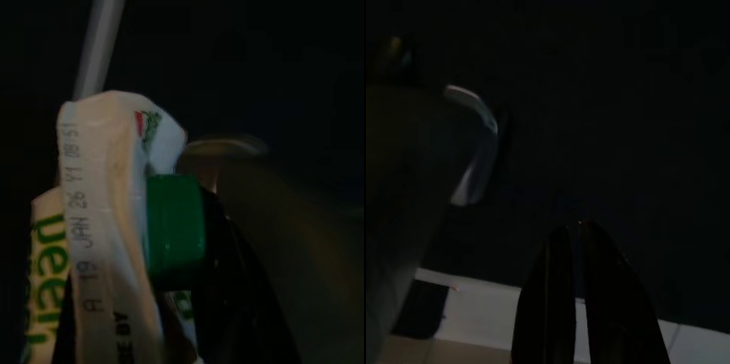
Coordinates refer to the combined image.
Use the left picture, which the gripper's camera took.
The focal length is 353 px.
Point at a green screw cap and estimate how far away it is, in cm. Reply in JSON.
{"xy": [175, 229], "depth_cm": 7.7}
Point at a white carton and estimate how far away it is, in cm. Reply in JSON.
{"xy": [100, 212], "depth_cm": 7.5}
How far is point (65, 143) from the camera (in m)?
0.081
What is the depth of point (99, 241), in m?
0.073
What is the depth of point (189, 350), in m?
0.075
